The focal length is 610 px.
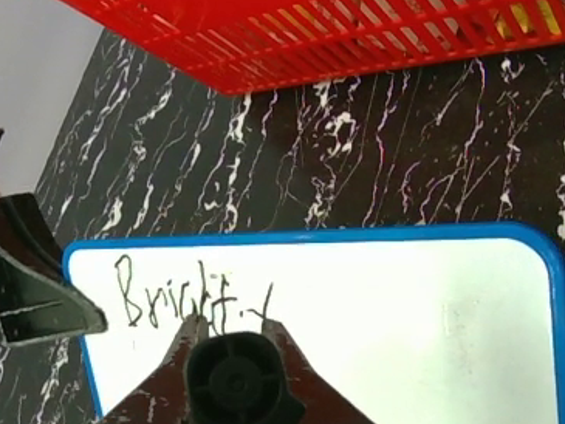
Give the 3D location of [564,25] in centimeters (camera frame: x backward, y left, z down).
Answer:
(-38.4, -17.0, -11.3)

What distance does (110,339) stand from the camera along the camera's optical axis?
1.243 feet

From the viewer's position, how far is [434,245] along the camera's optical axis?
26.3 cm

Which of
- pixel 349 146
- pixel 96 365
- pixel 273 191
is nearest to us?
pixel 96 365

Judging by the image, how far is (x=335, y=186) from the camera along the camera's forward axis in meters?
0.491

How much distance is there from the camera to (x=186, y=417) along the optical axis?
3.30 inches

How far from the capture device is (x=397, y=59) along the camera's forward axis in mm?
476

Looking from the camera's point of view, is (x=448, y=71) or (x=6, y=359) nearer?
(x=448, y=71)

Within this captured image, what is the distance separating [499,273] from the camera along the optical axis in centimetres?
25.1

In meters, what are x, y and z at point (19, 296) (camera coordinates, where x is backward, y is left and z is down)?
(-0.391, 0.175, 0.056)

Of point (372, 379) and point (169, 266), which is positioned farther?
point (169, 266)

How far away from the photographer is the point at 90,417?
560mm

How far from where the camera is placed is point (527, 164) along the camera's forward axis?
0.395 m

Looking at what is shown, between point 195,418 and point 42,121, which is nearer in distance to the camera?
point 195,418

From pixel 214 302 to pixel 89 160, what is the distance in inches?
20.41

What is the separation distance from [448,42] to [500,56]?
3.9 centimetres

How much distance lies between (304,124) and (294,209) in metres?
0.085

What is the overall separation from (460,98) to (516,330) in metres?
0.239

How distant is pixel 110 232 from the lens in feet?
2.218

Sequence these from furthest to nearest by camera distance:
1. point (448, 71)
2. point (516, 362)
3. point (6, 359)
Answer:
point (6, 359) → point (448, 71) → point (516, 362)

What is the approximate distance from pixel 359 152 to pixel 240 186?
0.128 m

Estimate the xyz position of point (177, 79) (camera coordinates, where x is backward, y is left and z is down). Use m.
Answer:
(-0.721, 0.125, -0.155)

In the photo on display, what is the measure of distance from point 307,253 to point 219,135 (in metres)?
0.345
